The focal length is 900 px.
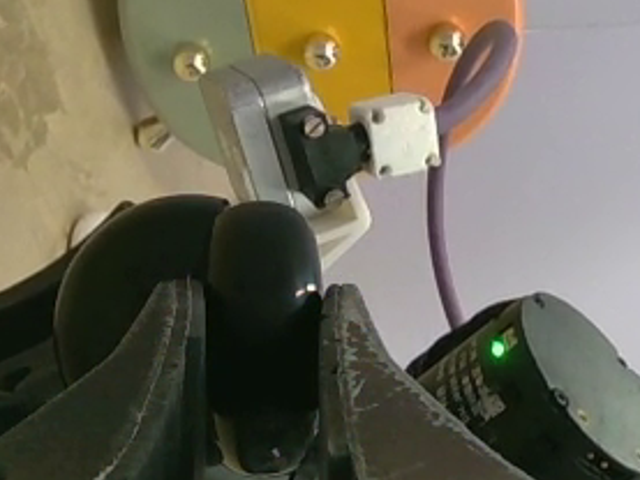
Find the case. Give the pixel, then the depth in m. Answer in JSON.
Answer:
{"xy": [259, 282], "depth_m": 0.135}

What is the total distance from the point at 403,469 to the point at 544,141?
98.3 centimetres

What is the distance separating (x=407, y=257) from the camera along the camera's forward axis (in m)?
0.956

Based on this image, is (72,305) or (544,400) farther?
(544,400)

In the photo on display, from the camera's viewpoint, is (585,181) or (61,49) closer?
(61,49)

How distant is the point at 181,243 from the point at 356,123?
76 mm

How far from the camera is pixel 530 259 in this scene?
3.102 ft

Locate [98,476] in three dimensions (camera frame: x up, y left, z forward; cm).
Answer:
(-1.9, 1.8, 7.4)

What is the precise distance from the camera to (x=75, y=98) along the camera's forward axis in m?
0.497

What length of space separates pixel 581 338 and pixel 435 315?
0.682 m

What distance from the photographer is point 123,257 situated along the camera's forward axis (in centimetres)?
16.7

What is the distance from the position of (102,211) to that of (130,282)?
38.8 centimetres

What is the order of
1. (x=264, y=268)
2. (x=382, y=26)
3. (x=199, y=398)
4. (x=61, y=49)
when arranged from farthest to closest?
(x=382, y=26) > (x=61, y=49) > (x=264, y=268) > (x=199, y=398)

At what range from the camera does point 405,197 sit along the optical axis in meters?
0.977

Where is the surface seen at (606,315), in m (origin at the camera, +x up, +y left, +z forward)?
(-0.075, -0.291, 0.925)

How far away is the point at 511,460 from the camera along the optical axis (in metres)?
0.232

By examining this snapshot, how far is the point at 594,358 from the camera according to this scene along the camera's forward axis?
25.3 centimetres

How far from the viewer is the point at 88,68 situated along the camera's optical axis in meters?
0.523
